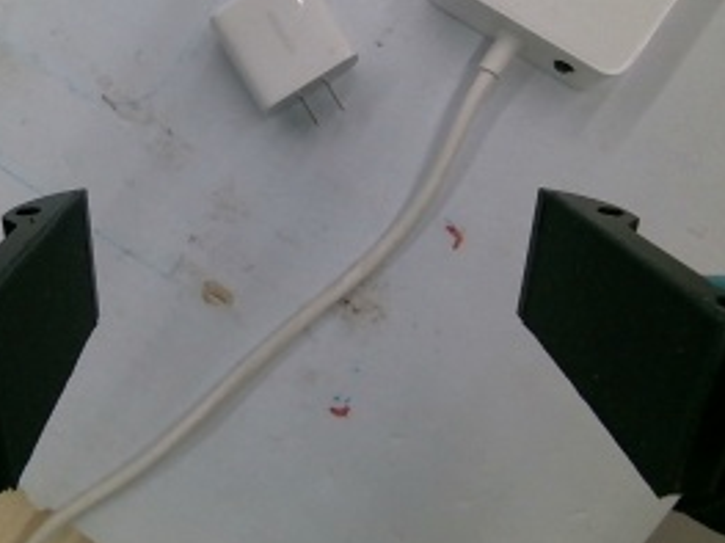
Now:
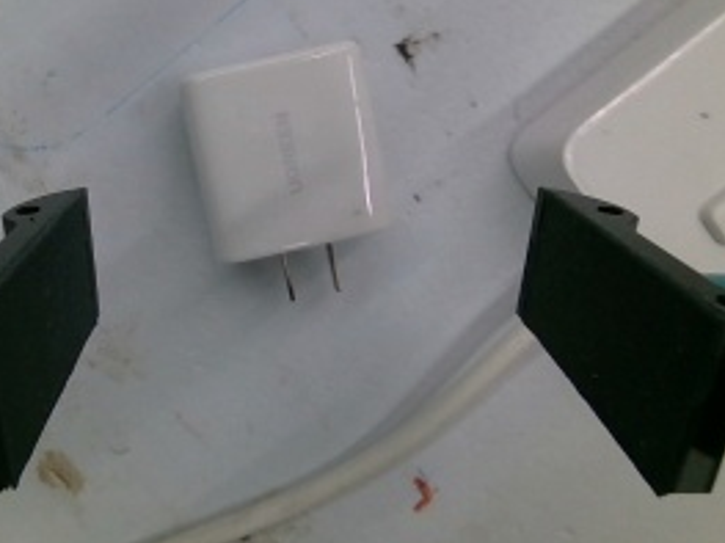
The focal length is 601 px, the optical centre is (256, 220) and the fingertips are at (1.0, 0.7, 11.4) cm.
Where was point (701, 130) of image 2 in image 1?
out of view
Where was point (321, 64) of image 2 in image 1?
out of view
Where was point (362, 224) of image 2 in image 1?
[338, 56]
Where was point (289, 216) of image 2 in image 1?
[293, 67]
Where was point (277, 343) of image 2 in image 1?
[322, 164]
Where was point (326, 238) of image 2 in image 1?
[320, 72]
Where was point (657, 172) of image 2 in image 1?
out of view
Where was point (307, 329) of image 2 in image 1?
[338, 149]
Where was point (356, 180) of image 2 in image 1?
[324, 31]
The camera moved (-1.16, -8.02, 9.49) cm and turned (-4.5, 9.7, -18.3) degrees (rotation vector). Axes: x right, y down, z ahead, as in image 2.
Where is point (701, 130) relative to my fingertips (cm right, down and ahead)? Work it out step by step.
Match in image 1: out of view, so can't triangulate
Depth: about 14.8 cm
Right of the camera = (x - centre x) * depth / focal length = (701 - 256) * 14.8 / 601 = 11.0 cm
Down from the camera = (y - centre y) * depth / focal length = (130 - 220) * 14.8 / 601 = -2.2 cm
From the fingertips = (right, down, depth) - fingertips = (11.0, -2.2, 14.8) - (1.0, 0.7, 11.4) = (10.0, -2.9, 3.4) cm
Between the fingers? no
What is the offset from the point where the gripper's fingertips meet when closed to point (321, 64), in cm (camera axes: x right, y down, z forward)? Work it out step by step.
Match in image 1: out of view, so can't triangulate
Depth: about 14.7 cm
Right of the camera = (x - centre x) * depth / focal length = (321 - 256) * 14.7 / 601 = 1.6 cm
Down from the camera = (y - centre y) * depth / focal length = (64 - 220) * 14.7 / 601 = -3.8 cm
From the fingertips = (right, down, depth) - fingertips = (1.6, -3.8, 14.7) - (1.0, 0.7, 11.4) = (0.6, -4.5, 3.3) cm
Between the fingers? no
